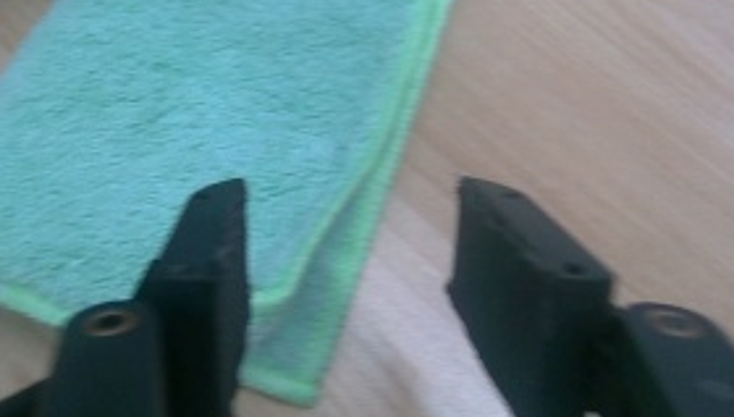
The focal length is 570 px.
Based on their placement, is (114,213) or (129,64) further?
(129,64)

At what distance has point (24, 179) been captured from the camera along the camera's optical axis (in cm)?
16.5

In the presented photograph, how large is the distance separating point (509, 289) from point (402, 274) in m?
0.076

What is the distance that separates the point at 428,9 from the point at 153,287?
0.530 feet

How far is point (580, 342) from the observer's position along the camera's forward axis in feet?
0.253

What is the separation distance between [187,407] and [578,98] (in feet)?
0.529

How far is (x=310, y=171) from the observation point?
0.557 ft

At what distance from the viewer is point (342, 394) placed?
14.5 cm

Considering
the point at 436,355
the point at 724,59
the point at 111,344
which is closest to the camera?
the point at 111,344

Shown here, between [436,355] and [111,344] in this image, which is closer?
[111,344]

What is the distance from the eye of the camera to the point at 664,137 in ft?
0.610

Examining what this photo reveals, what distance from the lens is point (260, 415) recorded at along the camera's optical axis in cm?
14.1

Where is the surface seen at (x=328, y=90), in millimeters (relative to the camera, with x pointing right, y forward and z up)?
(-13, 184, 38)

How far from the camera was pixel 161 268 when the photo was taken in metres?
0.074

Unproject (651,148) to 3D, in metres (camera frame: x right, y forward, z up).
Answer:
(0.086, 0.184, 0.019)

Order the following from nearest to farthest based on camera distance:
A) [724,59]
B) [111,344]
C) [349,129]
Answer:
[111,344] < [349,129] < [724,59]

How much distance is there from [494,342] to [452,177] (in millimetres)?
90

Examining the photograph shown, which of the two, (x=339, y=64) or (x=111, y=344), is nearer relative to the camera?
(x=111, y=344)

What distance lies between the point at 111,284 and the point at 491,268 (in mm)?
109

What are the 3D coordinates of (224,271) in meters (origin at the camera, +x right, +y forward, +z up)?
(-0.020, 0.077, -0.009)

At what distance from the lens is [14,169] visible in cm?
16.7

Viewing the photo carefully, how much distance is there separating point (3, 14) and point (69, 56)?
0.041 m

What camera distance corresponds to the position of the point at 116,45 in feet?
0.623
